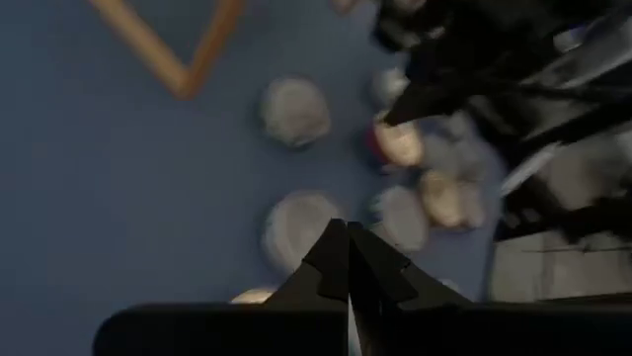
Prompt: Compute the depth of the spot at pixel [252, 255] in camera coordinates. (Unit: millimeters) Roughly is fine.
Response: Approx. 305 millimetres

Prompt: For the log: distance between the spot at pixel [134, 260] and the spot at pixel [569, 268] (millimeters)? Roughly is fine.
Response: Approx. 3274 millimetres

Prompt: Tell me how far into the scene the spot at pixel [196, 216] sits, measured from the camera. (Unit: millimeters) Roughly is fine.
Response: Approx. 288 millimetres

Prompt: If I'm looking through this camera, how far away is the spot at pixel [569, 268] (millimeters)? Roughly is fine.
Response: Approx. 2586 millimetres

